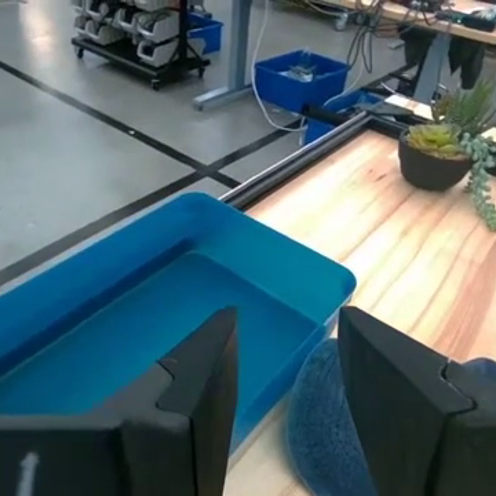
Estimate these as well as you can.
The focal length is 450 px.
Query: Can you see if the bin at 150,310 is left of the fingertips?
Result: yes
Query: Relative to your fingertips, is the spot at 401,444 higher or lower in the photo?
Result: In the photo, the spot at 401,444 appears lower than the fingertips.
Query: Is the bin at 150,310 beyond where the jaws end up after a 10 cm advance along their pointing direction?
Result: yes
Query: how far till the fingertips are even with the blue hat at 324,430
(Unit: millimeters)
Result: Looks like 136 mm.
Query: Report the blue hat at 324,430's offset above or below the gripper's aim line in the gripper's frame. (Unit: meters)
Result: It's 0.152 m down.
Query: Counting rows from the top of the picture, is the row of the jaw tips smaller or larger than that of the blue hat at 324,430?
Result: The row number is smaller for the jaw tips.
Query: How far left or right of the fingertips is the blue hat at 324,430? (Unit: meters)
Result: Estimate: 0.037 m to the right.
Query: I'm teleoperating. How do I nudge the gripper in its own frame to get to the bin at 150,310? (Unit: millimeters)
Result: Go 98 mm to the left, 126 mm down and 253 mm forward.
